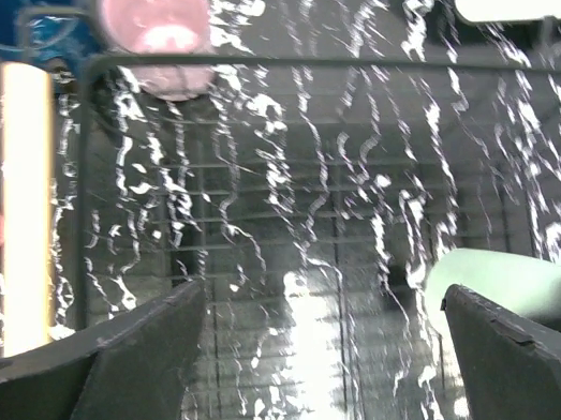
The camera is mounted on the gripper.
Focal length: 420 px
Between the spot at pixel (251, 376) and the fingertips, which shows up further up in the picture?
the fingertips
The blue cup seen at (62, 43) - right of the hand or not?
nope
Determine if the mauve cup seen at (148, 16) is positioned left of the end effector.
yep
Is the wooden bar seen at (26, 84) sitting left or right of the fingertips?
left
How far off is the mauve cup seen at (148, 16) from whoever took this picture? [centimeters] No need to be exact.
39 centimetres
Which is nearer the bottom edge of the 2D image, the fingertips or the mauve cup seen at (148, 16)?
the fingertips
